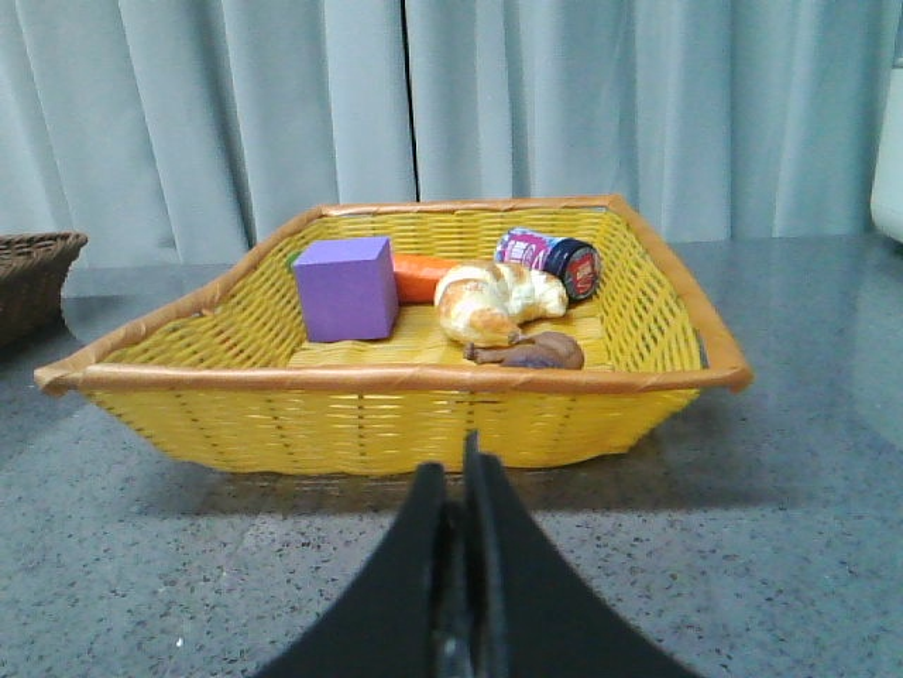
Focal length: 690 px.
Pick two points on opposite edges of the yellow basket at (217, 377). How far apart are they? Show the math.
True size ≈ 29.1 cm
Opposite edges: (82, 348), (725, 327)
Size in pixels = √((725 - 82)² + (348 - 327)²) = 643 px
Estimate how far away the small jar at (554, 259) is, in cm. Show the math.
True size ≈ 8.4 cm
Opposite edges: (506, 233), (598, 282)
Size in pixels = √((598 - 506)² + (282 - 233)²) = 104 px
Distance = focal length · true size / size in pixels = 690 · 8.4 / 104 = 55.7 cm
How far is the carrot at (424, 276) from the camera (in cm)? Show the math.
True size ≈ 3.6 cm
Opposite edges: (424, 256), (424, 301)
Size in pixels = 301 - 256 = 45 px
Distance = focal length · true size / size in pixels = 690 · 3.6 / 45 = 55.2 cm
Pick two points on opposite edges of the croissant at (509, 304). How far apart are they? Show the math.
True size ≈ 9.6 cm
Opposite edges: (435, 304), (566, 304)
Size in pixels = 566 - 435 = 131 px
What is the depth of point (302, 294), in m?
0.483
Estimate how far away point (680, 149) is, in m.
0.717
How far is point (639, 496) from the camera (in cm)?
30.6
